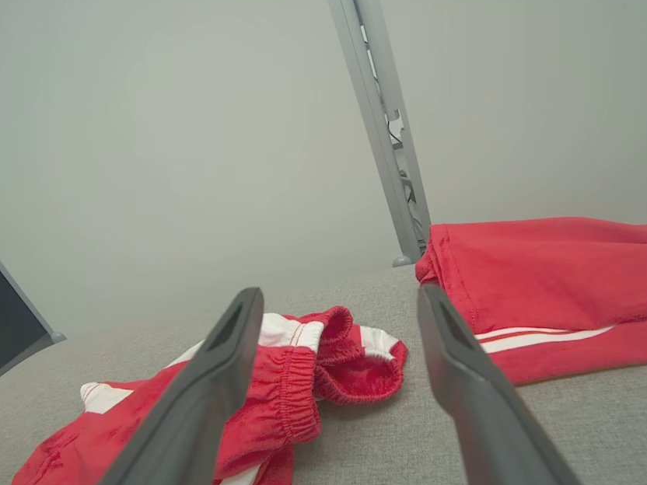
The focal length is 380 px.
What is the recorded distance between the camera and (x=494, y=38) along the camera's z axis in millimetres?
551

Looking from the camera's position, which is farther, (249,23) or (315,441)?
(249,23)

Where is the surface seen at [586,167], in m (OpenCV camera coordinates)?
(0.410, -0.117, 0.586)

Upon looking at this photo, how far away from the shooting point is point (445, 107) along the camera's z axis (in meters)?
0.604

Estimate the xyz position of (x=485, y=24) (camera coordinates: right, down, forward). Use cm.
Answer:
(23.0, -30.9, 54.8)

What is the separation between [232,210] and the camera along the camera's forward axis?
29.33 inches

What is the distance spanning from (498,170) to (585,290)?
0.421 m

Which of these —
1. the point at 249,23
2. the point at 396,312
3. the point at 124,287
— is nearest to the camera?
the point at 396,312

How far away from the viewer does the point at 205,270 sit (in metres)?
0.815

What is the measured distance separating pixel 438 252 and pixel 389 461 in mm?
177

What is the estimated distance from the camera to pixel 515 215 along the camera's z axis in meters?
0.641

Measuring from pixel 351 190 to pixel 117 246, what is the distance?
52.8 cm

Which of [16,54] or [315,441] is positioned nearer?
[315,441]

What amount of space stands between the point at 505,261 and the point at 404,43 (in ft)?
1.417

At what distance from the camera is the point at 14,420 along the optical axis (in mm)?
425

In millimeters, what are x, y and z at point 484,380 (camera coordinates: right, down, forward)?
(31, 27, 72)

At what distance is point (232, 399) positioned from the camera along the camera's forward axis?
83mm

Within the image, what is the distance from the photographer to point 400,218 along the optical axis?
0.687 meters

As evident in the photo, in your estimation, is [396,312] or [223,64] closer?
[396,312]

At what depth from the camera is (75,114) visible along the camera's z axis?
28.54 inches

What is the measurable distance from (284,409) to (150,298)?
782 millimetres

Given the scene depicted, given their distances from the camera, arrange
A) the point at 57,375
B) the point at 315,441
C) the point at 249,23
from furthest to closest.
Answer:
the point at 249,23
the point at 57,375
the point at 315,441

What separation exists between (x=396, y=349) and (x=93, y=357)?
443 millimetres
